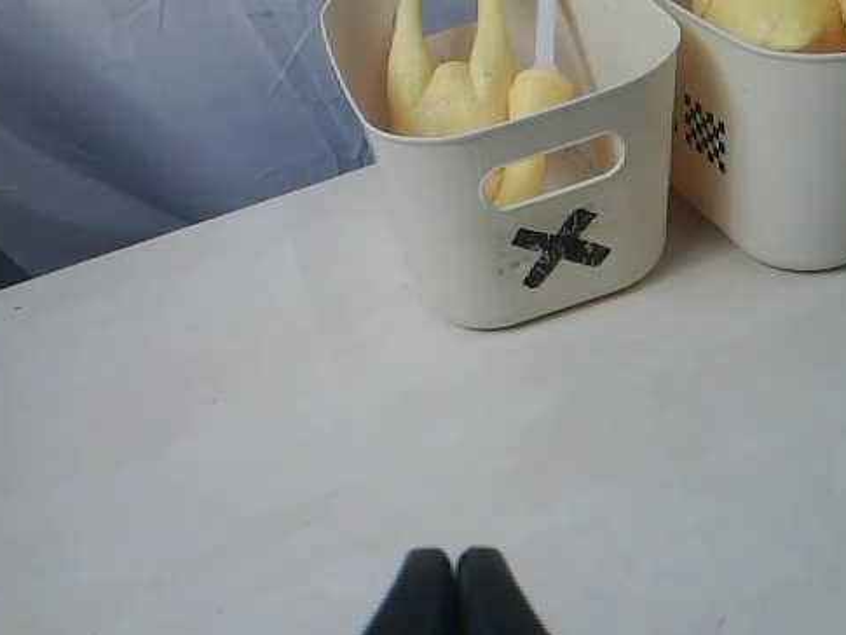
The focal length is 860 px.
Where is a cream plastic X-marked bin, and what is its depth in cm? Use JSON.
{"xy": [491, 266], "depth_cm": 48.9}
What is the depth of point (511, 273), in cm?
49.4
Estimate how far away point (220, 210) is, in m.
0.901
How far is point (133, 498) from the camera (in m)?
0.497
